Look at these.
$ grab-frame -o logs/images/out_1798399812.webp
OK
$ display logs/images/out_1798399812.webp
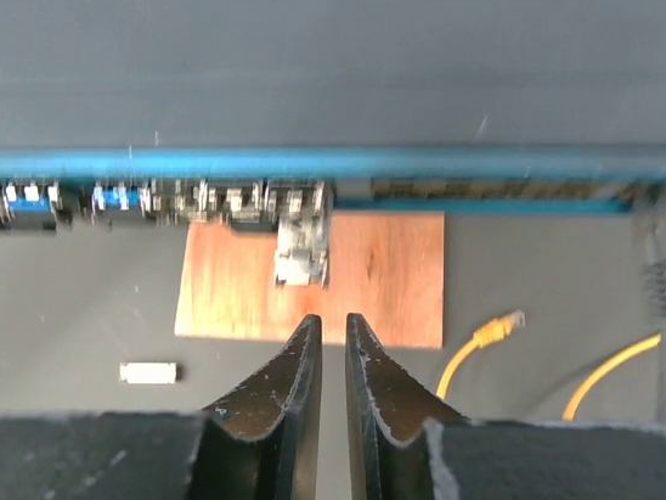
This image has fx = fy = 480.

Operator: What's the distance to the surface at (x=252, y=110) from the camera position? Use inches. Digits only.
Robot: 4.2
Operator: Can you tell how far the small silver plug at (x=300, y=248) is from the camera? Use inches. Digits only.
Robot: 4.9
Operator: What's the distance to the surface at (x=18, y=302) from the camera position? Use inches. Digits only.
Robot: 17.6
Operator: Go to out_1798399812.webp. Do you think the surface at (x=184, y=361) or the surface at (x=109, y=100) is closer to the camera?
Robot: surface at (x=109, y=100)
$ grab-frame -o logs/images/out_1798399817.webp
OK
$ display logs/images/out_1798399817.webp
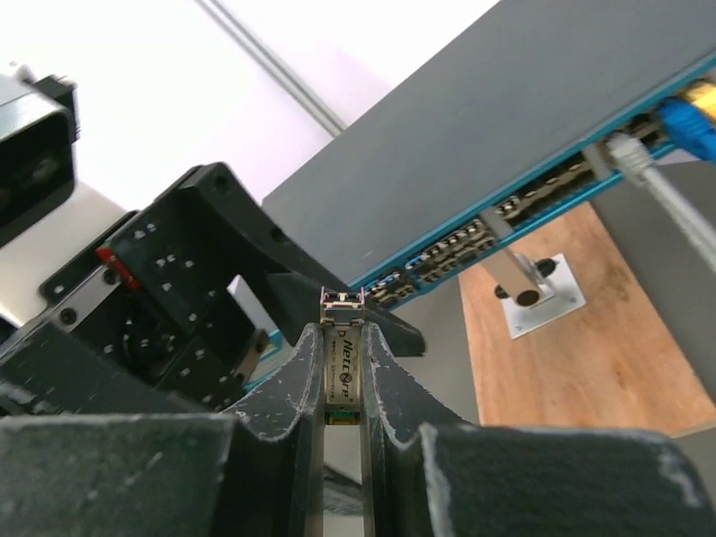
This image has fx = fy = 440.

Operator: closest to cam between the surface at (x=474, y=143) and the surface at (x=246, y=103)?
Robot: surface at (x=474, y=143)
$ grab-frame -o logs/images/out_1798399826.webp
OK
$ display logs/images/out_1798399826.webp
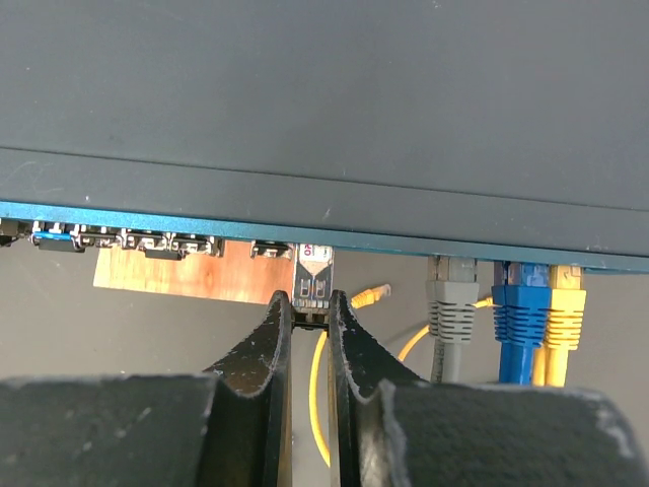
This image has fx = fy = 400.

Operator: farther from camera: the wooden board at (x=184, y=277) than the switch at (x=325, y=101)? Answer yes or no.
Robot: Yes.
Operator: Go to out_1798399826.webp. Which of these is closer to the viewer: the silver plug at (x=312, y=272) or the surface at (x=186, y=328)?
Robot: silver plug at (x=312, y=272)
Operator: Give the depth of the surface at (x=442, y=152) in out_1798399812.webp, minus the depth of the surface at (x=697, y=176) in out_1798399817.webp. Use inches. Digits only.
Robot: -16.8
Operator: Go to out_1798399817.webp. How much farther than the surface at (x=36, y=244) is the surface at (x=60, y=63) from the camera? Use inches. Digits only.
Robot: 24.2
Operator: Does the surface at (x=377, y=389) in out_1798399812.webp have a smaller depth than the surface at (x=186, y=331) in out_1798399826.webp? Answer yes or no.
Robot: Yes.
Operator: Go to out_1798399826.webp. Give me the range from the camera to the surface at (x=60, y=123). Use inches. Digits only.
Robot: 4.7
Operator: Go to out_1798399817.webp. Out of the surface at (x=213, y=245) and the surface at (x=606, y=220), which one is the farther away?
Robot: surface at (x=606, y=220)
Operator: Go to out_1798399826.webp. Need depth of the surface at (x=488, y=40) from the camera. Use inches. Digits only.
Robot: 5.3
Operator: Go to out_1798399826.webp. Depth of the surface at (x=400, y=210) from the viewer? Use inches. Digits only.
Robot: 5.0
